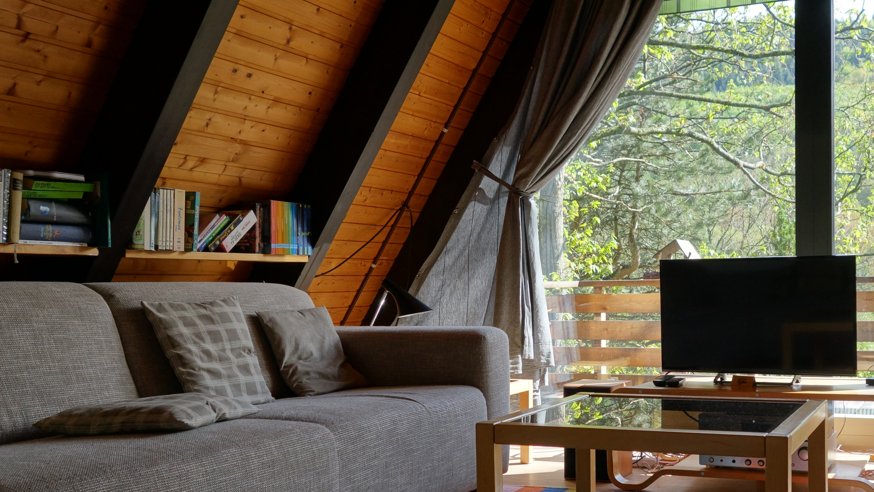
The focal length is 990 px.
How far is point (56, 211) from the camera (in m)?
2.725
